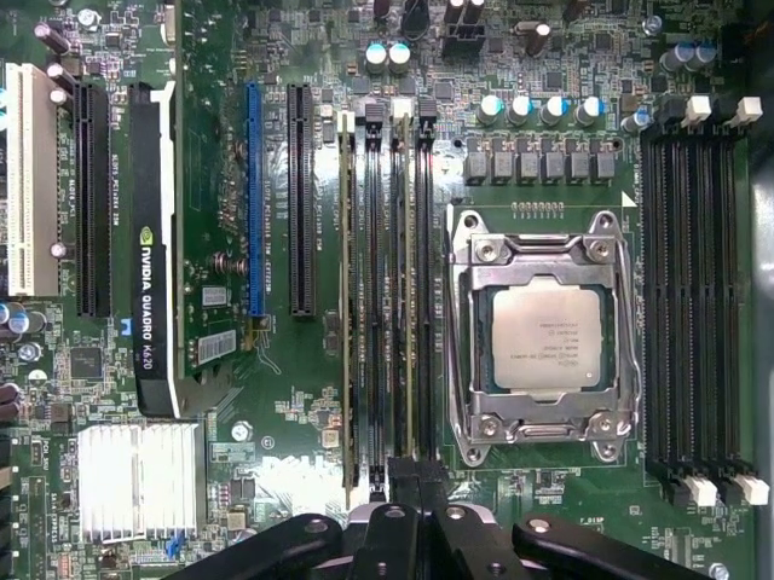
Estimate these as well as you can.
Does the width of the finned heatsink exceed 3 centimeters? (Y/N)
Y
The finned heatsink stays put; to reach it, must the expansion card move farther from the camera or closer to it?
farther
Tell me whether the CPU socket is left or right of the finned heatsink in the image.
right
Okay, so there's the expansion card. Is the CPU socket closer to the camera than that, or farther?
farther
